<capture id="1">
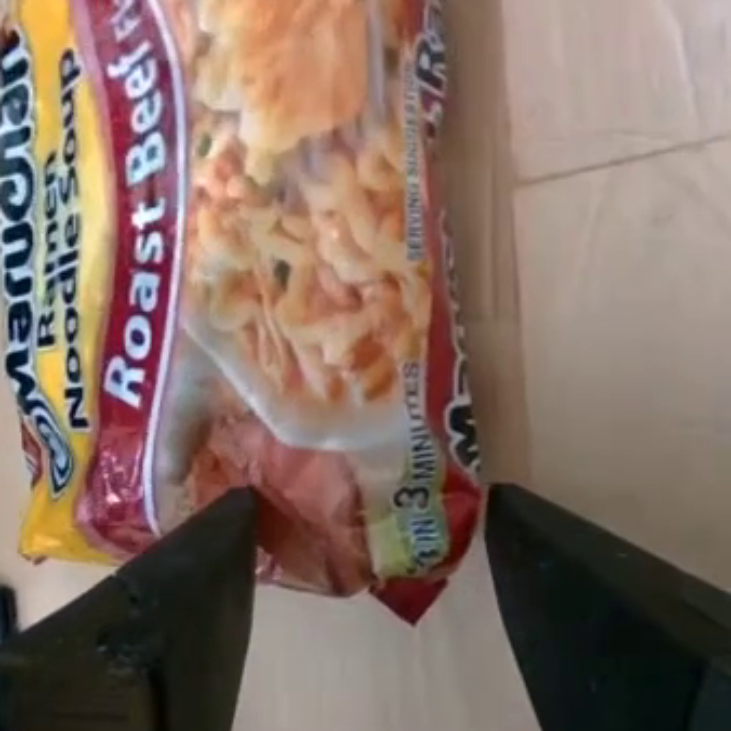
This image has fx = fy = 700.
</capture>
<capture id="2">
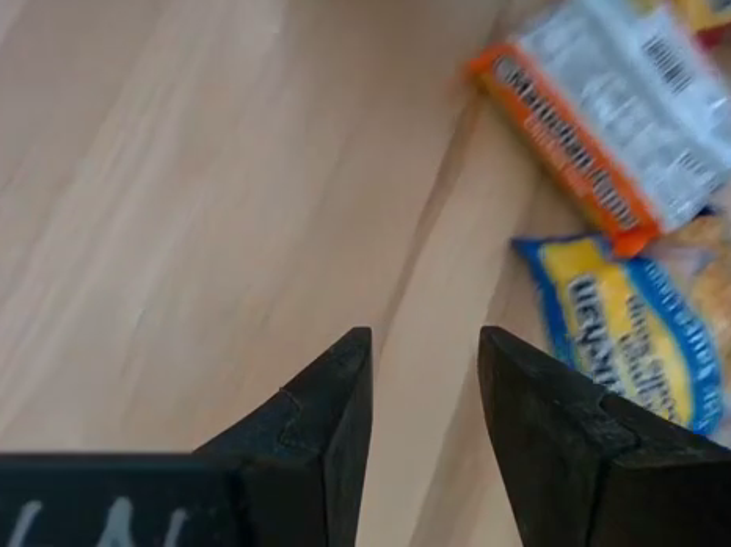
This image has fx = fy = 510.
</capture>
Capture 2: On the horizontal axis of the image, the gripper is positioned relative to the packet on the left.
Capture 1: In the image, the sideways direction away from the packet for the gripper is right.
